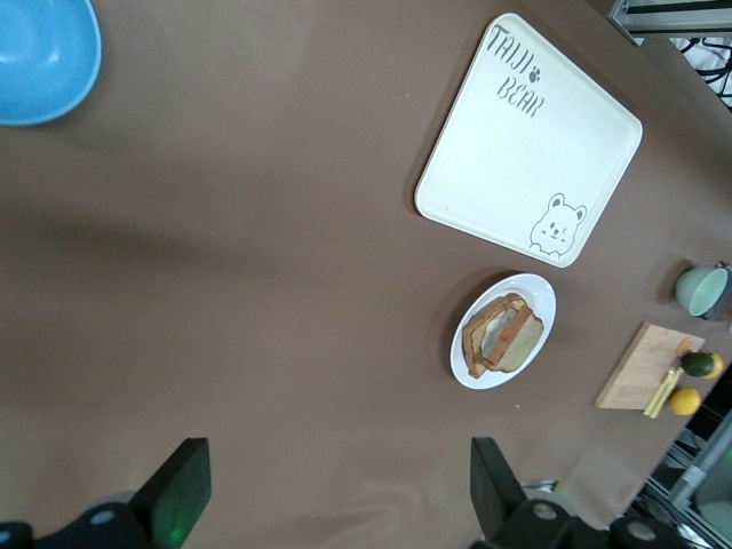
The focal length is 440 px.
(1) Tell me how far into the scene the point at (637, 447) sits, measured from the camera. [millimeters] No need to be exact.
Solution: That's 1346 mm.
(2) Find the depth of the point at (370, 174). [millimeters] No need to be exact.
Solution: The depth is 539 mm.
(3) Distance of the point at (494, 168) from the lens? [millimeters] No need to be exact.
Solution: Its depth is about 621 mm.
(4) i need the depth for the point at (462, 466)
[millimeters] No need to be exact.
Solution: Roughly 920 mm from the viewpoint.
